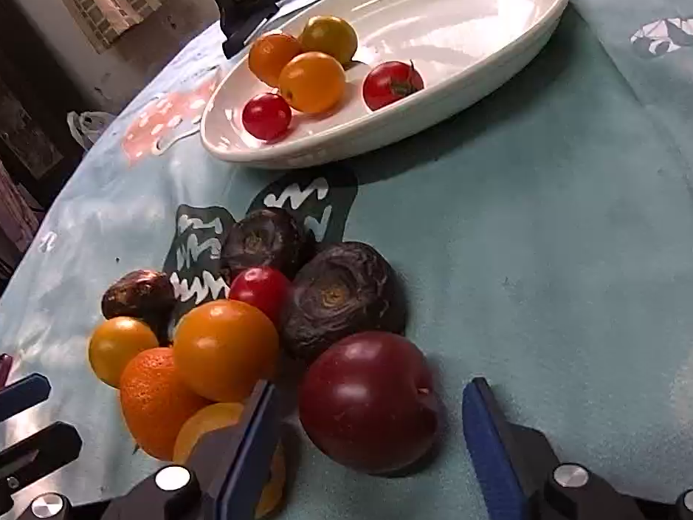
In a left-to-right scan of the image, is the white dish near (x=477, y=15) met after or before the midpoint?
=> after
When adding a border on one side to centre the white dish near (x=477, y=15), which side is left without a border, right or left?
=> left
